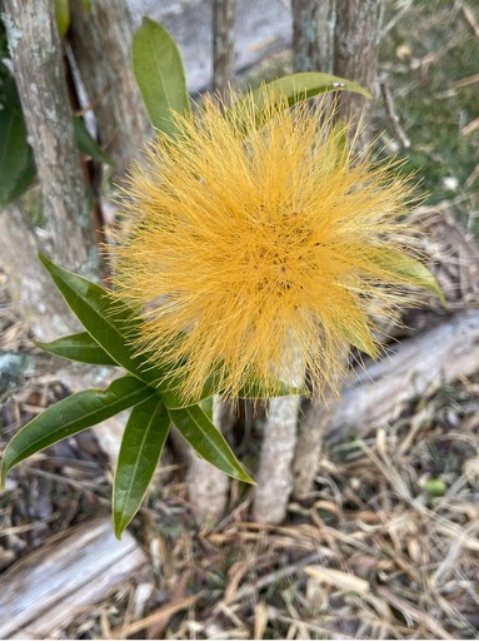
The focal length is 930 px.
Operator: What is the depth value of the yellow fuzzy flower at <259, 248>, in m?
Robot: Around 0.307m
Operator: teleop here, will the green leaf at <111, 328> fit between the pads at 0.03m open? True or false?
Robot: True
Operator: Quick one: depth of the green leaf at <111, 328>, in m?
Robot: Around 0.334m
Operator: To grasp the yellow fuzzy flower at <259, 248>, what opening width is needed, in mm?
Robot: Around 105mm
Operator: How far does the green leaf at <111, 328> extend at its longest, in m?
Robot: Around 0.074m
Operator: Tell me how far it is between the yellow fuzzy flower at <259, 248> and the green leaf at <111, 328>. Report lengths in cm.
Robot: Around 6.5cm
